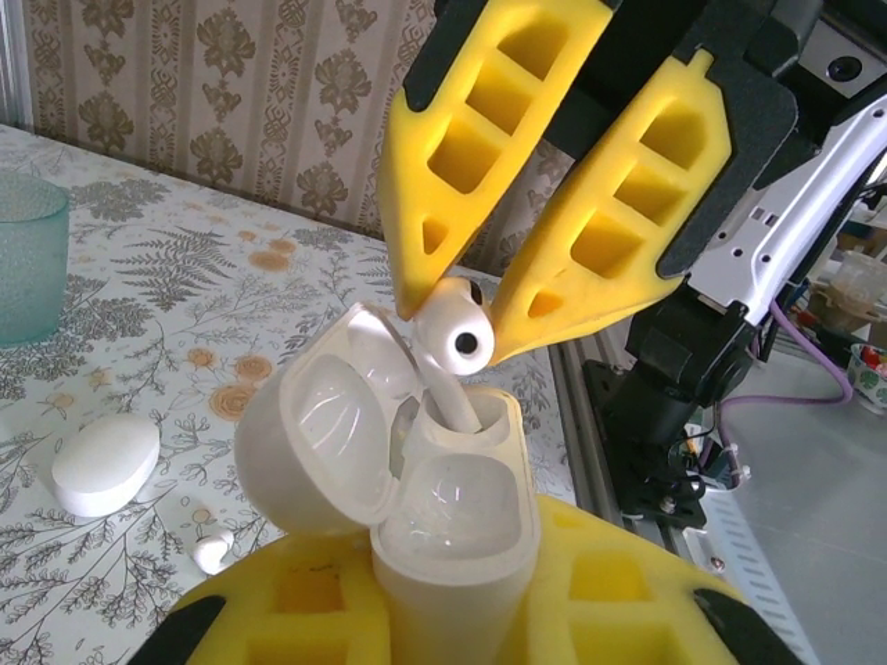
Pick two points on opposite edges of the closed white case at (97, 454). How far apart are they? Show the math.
Real size ≈ 4.5 cm
Edges: (77, 434), (136, 493)
Apparent size = √((136 - 77)² + (493 - 434)²) = 83 px
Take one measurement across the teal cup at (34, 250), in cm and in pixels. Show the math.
Real size ≈ 11.0 cm
Edges: (34, 176), (34, 341)
Apparent size = 341 - 176 = 165 px
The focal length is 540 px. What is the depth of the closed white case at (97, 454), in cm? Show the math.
Depth = focal length × real size / apparent size = 540 × 4.5 / 83 = 29.3 cm
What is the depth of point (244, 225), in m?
0.606
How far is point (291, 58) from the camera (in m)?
0.630
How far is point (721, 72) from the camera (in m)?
0.095
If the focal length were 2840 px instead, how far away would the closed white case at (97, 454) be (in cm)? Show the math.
Depth = focal length × real size / apparent size = 2840 × 4.5 / 83 = 154.0 cm
